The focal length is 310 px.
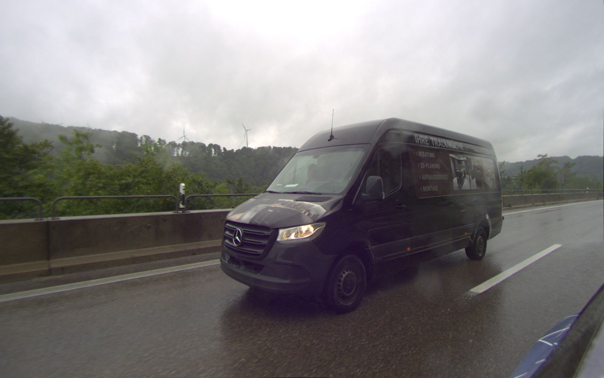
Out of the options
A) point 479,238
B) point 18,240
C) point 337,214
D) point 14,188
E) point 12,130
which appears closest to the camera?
point 337,214

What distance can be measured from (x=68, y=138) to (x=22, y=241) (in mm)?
15186

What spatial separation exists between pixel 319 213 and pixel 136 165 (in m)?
12.2

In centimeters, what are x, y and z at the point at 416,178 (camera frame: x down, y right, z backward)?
(-11, 182, -478)

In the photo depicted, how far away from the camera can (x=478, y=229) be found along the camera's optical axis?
6299 millimetres

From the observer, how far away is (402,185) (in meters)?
4.85

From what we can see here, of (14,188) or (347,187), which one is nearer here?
(347,187)

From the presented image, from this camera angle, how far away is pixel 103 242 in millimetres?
6206

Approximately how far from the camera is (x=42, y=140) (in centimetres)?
1287

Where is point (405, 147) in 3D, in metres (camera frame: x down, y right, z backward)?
(-0.56, 1.64, -4.77)

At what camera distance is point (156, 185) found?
12346 millimetres

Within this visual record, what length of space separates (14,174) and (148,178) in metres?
4.70

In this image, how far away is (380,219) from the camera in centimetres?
420

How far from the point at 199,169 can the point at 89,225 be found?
1012 centimetres

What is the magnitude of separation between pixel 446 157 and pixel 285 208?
3346 mm

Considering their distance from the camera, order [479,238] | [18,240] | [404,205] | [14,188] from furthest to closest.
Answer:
[14,188] → [479,238] → [18,240] → [404,205]

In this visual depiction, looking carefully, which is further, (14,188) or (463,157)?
(14,188)

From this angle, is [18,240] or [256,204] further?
[18,240]

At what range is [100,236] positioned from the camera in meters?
6.16

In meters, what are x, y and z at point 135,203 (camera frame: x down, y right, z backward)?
(0.61, -5.88, -11.27)

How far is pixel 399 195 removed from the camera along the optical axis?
454 cm

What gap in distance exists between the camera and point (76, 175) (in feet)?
37.3

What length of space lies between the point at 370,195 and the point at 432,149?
79.0 inches
